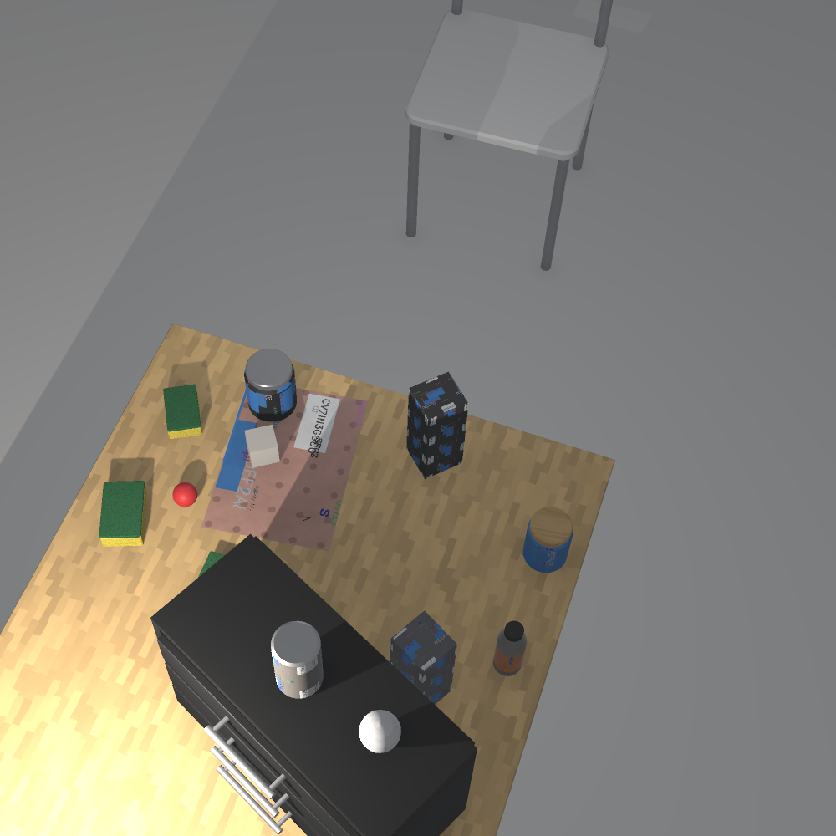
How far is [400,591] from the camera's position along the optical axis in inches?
90.82

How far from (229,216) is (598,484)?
173.1cm

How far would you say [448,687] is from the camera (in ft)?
7.187

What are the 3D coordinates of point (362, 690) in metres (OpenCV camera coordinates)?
(-0.077, 0.379, 1.917)

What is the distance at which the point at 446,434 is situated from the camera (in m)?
2.325

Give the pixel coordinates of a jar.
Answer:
(270, 385)

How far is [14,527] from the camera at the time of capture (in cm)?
326.2

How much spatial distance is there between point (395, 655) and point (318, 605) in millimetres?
175

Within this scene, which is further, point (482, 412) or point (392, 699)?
point (482, 412)

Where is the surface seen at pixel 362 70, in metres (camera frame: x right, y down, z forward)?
(-0.166, -1.035, 4.102)

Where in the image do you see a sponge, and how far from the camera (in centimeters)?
[182, 411], 244.7 centimeters

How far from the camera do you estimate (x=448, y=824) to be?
6.858 ft

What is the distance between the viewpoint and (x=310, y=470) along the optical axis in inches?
95.52

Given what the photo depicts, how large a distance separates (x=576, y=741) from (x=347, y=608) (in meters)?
0.953

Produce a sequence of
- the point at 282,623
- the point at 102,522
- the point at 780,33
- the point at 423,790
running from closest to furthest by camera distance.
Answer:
the point at 423,790 < the point at 282,623 < the point at 102,522 < the point at 780,33

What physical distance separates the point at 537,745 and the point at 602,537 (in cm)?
54.2

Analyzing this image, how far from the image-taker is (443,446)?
235.5 centimetres

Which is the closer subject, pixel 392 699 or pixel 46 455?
pixel 392 699

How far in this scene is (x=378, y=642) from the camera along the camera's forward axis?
2257 millimetres
